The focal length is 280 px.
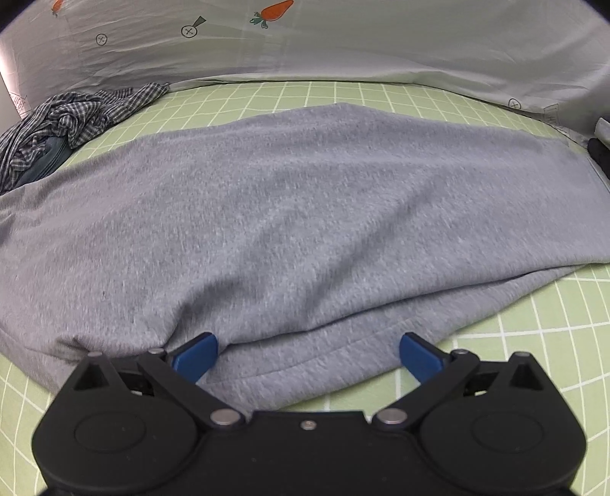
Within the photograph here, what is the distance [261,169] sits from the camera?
217 millimetres

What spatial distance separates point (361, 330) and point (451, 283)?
0.205 ft

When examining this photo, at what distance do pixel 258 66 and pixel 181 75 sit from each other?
0.140m

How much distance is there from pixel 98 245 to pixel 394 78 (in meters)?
0.455

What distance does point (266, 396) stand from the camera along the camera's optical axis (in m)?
0.126

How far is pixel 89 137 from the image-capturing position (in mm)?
306

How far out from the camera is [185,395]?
6.1 cm

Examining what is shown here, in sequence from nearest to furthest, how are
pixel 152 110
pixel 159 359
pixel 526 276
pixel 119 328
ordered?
pixel 159 359 < pixel 119 328 < pixel 526 276 < pixel 152 110

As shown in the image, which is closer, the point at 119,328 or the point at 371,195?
the point at 119,328

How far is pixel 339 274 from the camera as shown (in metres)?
0.161

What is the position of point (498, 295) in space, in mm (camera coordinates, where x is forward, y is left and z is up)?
(160, -124, -21)

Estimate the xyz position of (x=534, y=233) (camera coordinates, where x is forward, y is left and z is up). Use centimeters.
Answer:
(19.1, -19.4, 2.6)

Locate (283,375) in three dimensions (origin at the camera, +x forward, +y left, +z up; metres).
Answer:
(0.133, 0.015, -0.055)

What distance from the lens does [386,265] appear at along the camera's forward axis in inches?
6.57

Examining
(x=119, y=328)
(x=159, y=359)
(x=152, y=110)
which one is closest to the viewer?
(x=159, y=359)

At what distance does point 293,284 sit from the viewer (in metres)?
0.156

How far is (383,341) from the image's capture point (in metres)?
0.144

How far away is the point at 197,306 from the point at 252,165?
129 mm

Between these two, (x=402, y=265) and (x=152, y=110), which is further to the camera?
(x=152, y=110)

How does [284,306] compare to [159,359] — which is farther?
[284,306]

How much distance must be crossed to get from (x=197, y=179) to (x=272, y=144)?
0.073 meters

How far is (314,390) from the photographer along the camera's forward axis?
128 millimetres

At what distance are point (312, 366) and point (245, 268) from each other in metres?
0.069
